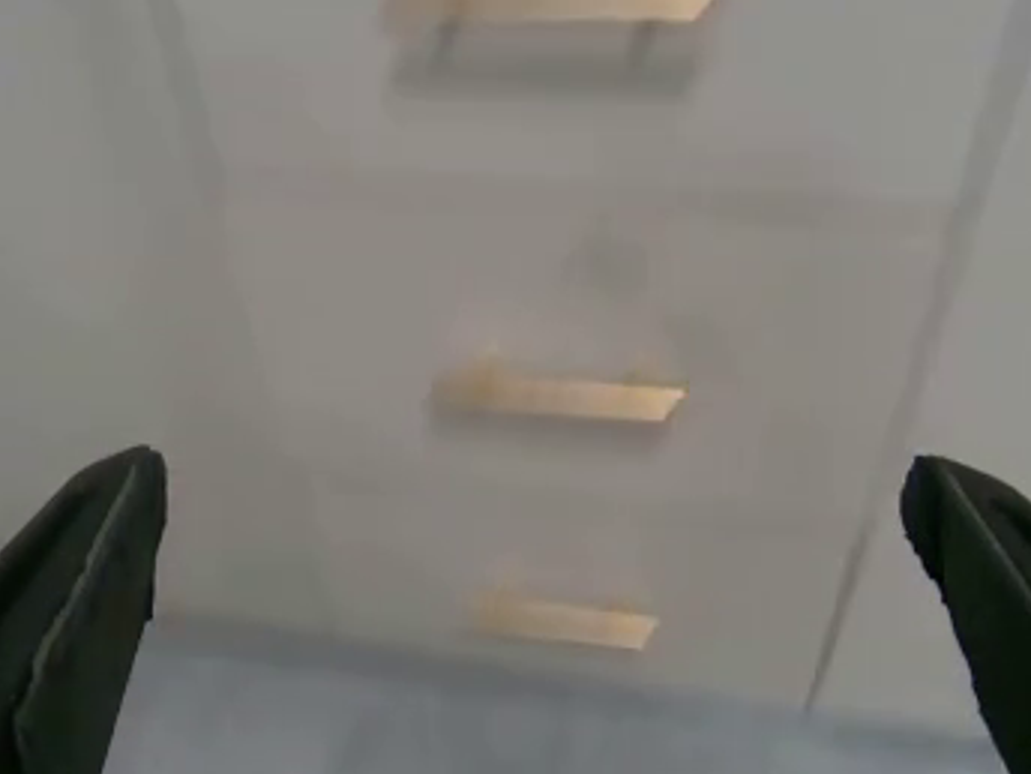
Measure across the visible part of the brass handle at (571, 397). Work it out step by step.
Physical size: about 15.0 cm
Edge pixels: (439, 381), (674, 410)
Apparent size = sqrt((674 - 439)^2 + (410 - 381)^2) = 237 px
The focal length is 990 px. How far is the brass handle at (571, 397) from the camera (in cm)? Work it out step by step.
Depth = focal length * physical size / apparent size = 990 * 15.0 / 237 = 62.7 cm
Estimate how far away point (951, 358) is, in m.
0.549
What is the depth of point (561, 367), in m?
0.614
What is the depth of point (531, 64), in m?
0.477
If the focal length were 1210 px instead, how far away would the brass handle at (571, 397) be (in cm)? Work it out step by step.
Depth = focal length * physical size / apparent size = 1210 * 15.0 / 237 = 76.6 cm
